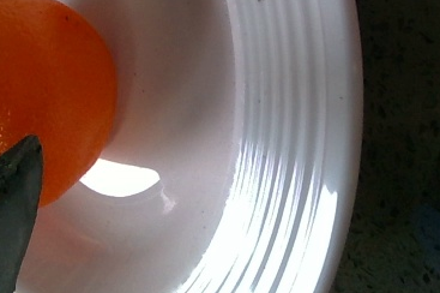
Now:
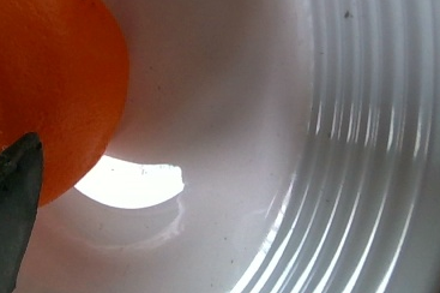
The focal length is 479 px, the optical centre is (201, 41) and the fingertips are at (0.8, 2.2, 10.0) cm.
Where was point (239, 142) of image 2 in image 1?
[212, 128]
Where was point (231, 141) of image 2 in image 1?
[206, 127]
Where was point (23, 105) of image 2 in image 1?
[18, 110]
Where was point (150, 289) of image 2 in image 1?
[147, 268]
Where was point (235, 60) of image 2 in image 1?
[201, 56]
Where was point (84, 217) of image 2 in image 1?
[93, 217]
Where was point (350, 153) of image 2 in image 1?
[275, 112]
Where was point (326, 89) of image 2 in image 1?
[253, 63]
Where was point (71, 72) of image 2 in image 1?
[58, 80]
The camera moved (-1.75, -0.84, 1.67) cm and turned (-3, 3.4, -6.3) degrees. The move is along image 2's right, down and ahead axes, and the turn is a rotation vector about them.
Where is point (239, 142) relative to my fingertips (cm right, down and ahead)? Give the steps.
Same point in image 1: (212, 128)
Lens distortion: small
Without the rotation = (212, 128) rotated by (3, -3.4, 6.3) degrees = (175, 102)
Shift in x = 175 - 239 = -64 px
Pixels from centre = 175 - 201 = -26 px
Depth = (focal length × move right - pixels from centre × move ahead) / shift = (479 × (-1.75) - (-26) × 1.67) / (-64) = (-838.25 - (-43.42)) / (-64) = -794.83 / (-64) = 12.4 cm
Right of the camera = (x - centre x) × depth / focal length = (239 - 201) × 12.4 / 479 = 1.0 cm
Down from the camera = (y - centre y) × depth / focal length = (142 - 41) × 12.4 / 479 = 2.6 cm
Offset = (right, down, depth) - fingertips = (1.0, 2.6, 12.4) - (0.8, 2.2, 10.0) = (0.2, 0.4, 2.4) cm
Would closing now pinch that exact spot? no
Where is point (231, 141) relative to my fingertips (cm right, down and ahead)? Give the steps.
Same point in image 1: (206, 127)
Lens distortion: small
Without the rotation = (206, 127) rotated by (3, -3.4, 6.3) degrees = (170, 100)
Shift in x = 170 - 231 = -61 px
Pixels from centre = 170 - 201 = -31 px
Depth = (focal length × move right - pixels from centre × move ahead) / shift = (479 × (-1.75) - (-31) × 1.67) / (-61) = (-838.25 - (-51.77)) / (-61) = -786.48 / (-61) = 12.9 cm
Right of the camera = (x - centre x) × depth / focal length = (231 - 201) × 12.9 / 479 = 0.8 cm
Down from the camera = (y - centre y) × depth / focal length = (141 - 41) × 12.9 / 479 = 2.7 cm
Offset = (right, down, depth) - fingertips = (0.8, 2.7, 12.9) - (0.8, 2.2, 10.0) = (0.0, 0.5, 2.9) cm
Would closing now pinch that exact spot? no
